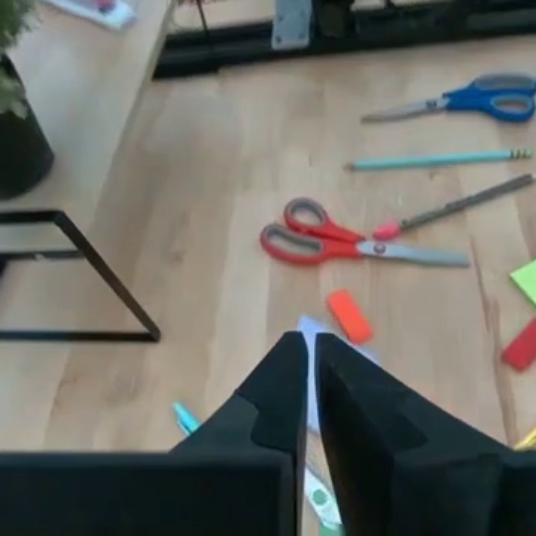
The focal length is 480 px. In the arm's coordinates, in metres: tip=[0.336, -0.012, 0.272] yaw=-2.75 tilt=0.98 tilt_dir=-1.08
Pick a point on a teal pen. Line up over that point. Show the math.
Teal pen: pixel (374, 164)
Spot straight below the gripper: (344, 533)
Gap right in the picture ≈ 0.064 m
Gap up in the picture ≈ 0.346 m
Picture right, in the arm's axes = (cos(yaw), sin(yaw)) = (cos(-2.75), sin(-2.75)) = (-0.924, -0.382)
Picture up, in the arm's axes = (-sin(yaw), cos(yaw)) = (0.382, -0.924)
Move = gap right · picture right + gap up · picture up = 0.064 · (-0.924, -0.382) + 0.346 · (0.382, -0.924) = (0.073, -0.344) m
Goal = tip + move = (0.336, -0.012) + (0.073, -0.344) = (0.409, -0.356) m
Distance to move = √(0.073² + (-0.344)²) = 0.352 m
Lined up before moving (within 0.02 m)? 0.352 ≥ 0.02, so no
